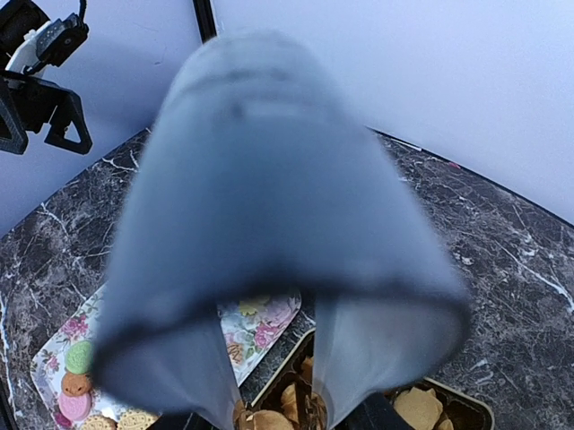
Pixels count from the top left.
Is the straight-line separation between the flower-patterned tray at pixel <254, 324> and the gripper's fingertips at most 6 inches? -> no
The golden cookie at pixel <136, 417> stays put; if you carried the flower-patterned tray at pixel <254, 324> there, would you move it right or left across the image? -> left
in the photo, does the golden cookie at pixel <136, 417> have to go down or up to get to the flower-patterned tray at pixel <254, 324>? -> up
